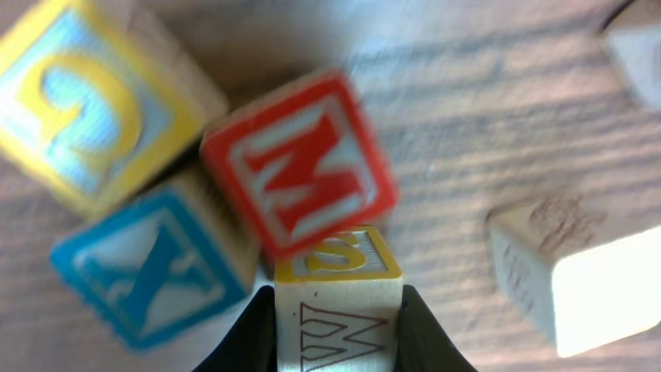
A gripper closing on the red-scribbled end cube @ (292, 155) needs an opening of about 3 centimeters.
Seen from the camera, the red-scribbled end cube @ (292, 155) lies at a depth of 6 centimeters.
